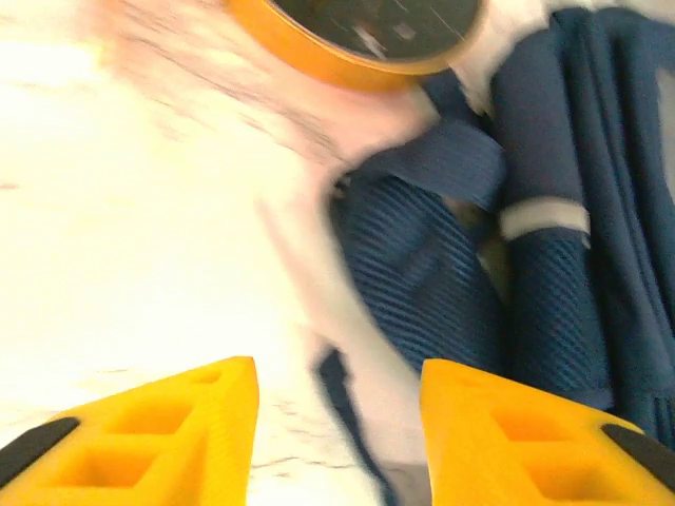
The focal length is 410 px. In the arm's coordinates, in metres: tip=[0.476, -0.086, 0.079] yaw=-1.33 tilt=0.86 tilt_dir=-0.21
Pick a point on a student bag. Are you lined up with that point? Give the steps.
Student bag: pixel (548, 306)
Spot straight below the gripper: (260, 367)
Gap right in the image ~ 0.099 m
Gap up in the image ~ 0.024 m
Image right, in the arm's axes = (cos(yaw), sin(yaw)) = (cos(-1.33), sin(-1.33)) = (0.238, -0.971)
Image up, in the arm's axes = (-sin(yaw), cos(yaw)) = (0.971, 0.238)
Move = gap right * image right + gap up * image up = 0.099 * (0.238, -0.971) + 0.024 * (0.971, 0.238) = (0.047, -0.090) m
Goal = tip + move = (0.476, -0.086) + (0.047, -0.090) = (0.523, -0.176) m
Distance to move = sqrt(0.047**2 + (-0.090)**2) = 0.102 m
Lined up (within 0.02 m)? 0.102 >= 0.02, so no
